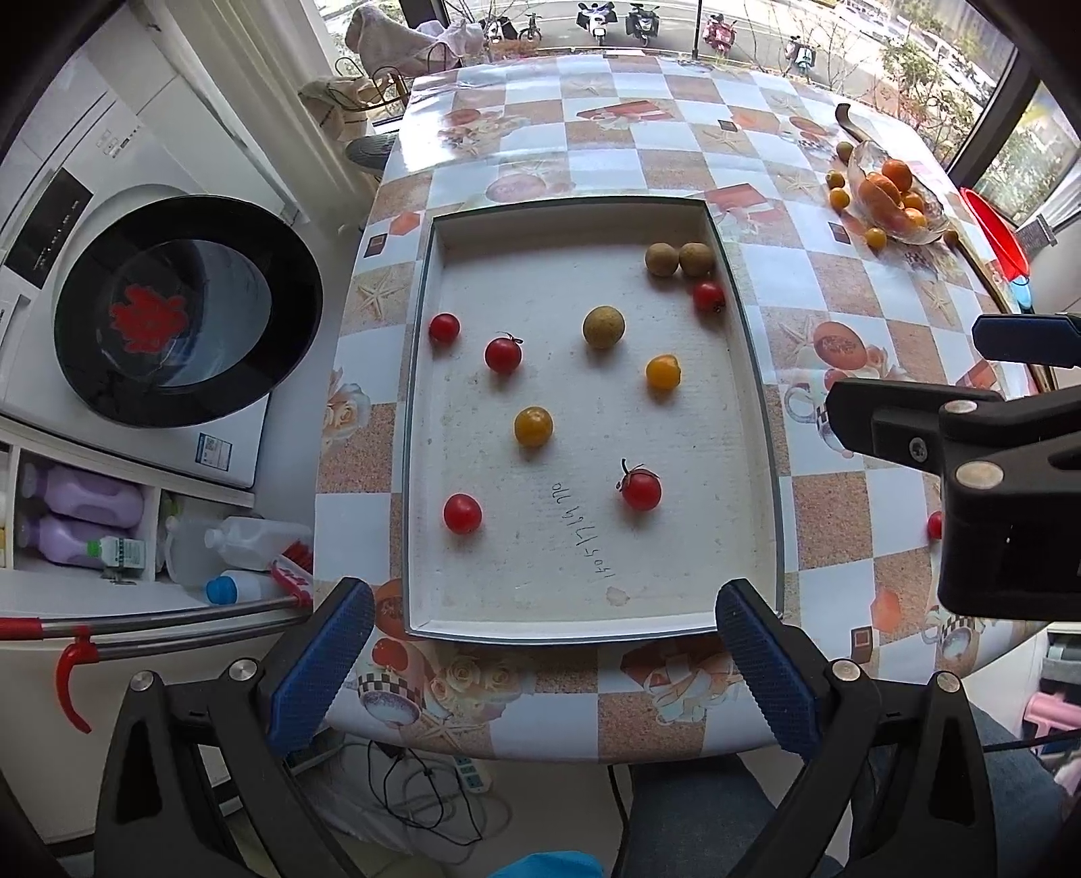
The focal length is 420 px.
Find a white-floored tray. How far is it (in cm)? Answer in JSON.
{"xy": [557, 565], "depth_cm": 23.9}
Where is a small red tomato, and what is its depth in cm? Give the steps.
Pixel: (640, 485)
Edge pixels: (621, 481), (660, 498)
Size in pixels = √((660 - 621)² + (498 - 481)²) = 43 px
True size ≈ 2.4 cm
Distance = focal length · true size / size in pixels = 420 · 2.4 / 43 = 23.4 cm
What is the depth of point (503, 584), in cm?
24.0
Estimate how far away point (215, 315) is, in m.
0.63
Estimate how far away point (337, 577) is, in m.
0.26
